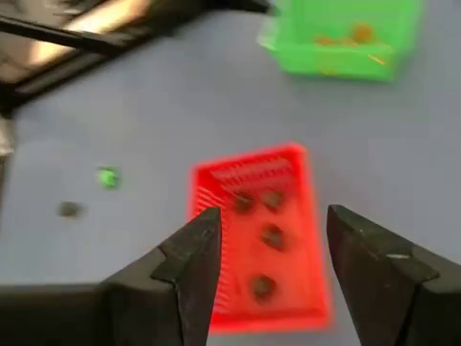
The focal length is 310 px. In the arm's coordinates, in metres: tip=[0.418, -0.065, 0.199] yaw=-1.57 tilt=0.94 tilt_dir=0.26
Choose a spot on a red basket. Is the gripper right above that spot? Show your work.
Red basket: pixel (259, 239)
Where the gripper would land: (322, 294)
Error right in the picture ~ -0.061 m
Error up in the picture ~ 0.064 m
Picture right, in the arm's axes = (cos(yaw), sin(yaw)) = (cos(-1.57), sin(-1.57)) = (0.001, -1.000)
Picture up, in the arm's axes = (-sin(yaw), cos(yaw)) = (1.000, 0.001)
Move = error right * picture right + error up * picture up = -0.061 * (0.001, -1.000) + 0.064 * (1.000, 0.001) = (0.064, 0.061) m
Goal = tip + move = (0.418, -0.065) + (0.064, 0.061) = (0.482, -0.004) m
Length of the move = sqrt(0.064**2 + 0.061**2) = 0.088 m
Lined up (within 0.02 m)? 0.088 >= 0.02, so no
